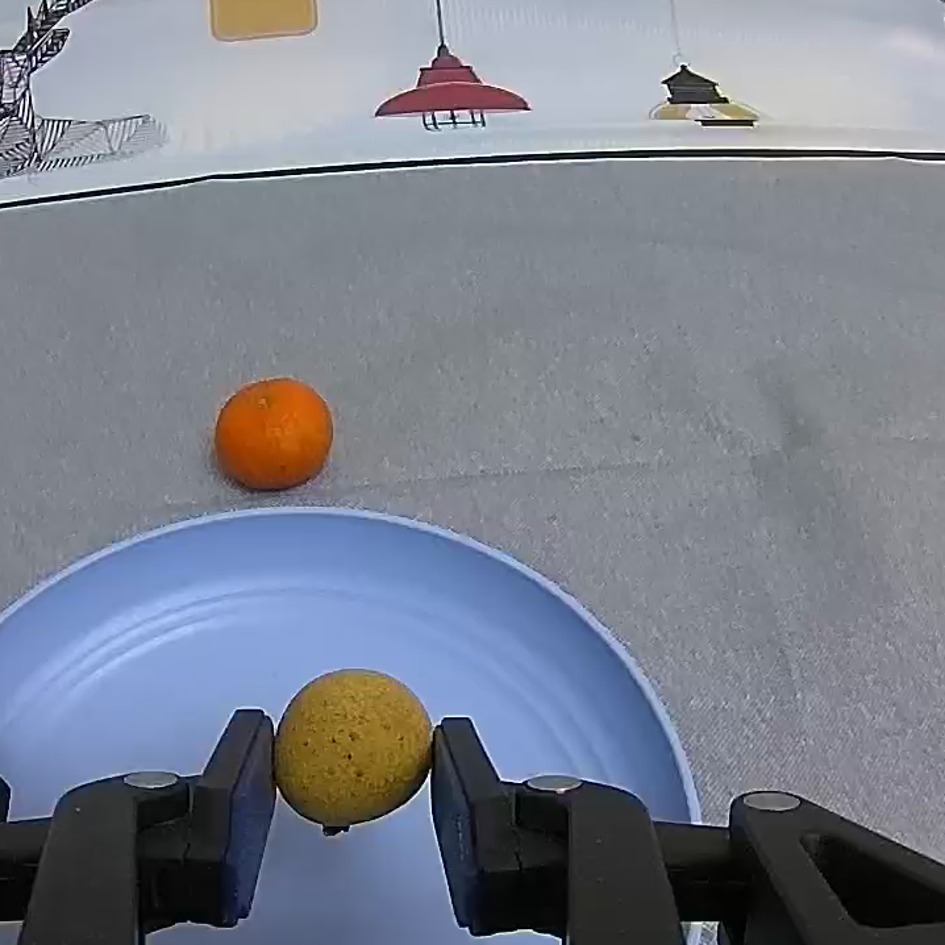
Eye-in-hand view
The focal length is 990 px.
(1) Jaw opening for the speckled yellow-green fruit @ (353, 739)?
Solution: Somewhere near 0.023 m.
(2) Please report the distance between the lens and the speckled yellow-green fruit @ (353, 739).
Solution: Roughly 0.134 m from the viewpoint.
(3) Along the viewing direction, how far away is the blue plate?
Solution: 0.272 m from the camera.
